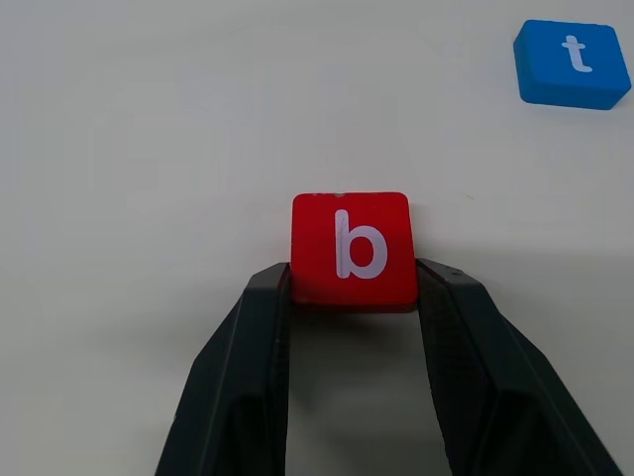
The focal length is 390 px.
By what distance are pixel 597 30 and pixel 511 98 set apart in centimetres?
4.3

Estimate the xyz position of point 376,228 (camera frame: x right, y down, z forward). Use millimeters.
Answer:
(16, -2, 99)

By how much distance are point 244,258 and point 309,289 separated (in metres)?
0.029

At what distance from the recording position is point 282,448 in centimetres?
7.2

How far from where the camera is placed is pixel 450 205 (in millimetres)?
123

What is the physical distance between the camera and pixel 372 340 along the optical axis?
0.104 metres

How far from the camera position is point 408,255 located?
0.314 feet

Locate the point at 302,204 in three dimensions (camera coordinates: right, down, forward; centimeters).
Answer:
(-0.2, -0.8, 10.1)

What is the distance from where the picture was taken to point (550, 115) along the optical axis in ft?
0.464

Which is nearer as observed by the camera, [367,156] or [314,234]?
[314,234]

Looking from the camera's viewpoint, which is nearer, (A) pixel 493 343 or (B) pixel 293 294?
(A) pixel 493 343

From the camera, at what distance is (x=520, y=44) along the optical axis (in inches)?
5.84

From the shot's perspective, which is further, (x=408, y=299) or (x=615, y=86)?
(x=615, y=86)

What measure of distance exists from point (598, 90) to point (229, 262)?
139 millimetres

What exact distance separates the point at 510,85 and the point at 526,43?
0.016m

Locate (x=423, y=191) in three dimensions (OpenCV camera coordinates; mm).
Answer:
(36, -15, 126)

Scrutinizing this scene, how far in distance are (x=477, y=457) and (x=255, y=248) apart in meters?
0.074

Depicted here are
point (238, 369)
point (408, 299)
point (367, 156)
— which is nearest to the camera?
point (238, 369)

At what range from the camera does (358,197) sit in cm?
10.4

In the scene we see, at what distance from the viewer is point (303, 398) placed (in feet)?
0.308

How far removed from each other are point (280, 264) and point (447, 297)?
0.040 m

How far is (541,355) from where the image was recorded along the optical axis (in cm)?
6.6

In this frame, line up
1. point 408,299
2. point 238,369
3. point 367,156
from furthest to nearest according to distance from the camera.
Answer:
point 367,156 > point 408,299 > point 238,369
